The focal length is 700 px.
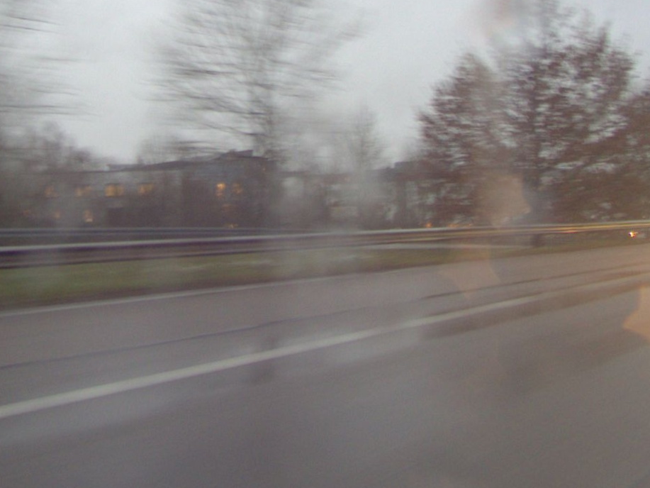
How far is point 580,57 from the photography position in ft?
117

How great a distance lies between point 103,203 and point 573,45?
82.7 ft

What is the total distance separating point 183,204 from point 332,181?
62.4 feet

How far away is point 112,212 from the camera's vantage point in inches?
1349

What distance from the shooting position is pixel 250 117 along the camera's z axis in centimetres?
1764

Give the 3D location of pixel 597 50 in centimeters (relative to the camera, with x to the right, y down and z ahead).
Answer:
(1248, -877, 3546)

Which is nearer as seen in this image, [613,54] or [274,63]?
[274,63]

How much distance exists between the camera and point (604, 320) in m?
9.30

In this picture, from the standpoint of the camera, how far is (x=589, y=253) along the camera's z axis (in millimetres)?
20396

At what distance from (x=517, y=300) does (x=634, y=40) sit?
81.7 ft

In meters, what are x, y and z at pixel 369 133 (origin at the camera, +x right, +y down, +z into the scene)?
(3.06, -7.65, 51.86)

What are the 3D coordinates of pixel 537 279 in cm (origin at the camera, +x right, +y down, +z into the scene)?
(370, 59, 1362)

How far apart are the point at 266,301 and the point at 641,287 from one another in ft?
20.9

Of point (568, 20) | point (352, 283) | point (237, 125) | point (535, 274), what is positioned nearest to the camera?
point (352, 283)

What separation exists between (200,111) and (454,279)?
7763 millimetres

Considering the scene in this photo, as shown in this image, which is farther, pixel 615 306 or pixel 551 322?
pixel 615 306

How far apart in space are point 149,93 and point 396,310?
9.29 meters

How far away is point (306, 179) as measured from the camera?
173 feet

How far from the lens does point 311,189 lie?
5096 cm

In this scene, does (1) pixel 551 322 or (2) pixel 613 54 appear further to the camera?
(2) pixel 613 54

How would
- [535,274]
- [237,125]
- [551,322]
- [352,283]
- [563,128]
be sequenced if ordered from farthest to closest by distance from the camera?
[563,128] → [237,125] → [535,274] → [352,283] → [551,322]

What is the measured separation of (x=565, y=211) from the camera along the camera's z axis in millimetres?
35602

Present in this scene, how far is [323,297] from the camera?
10526 mm
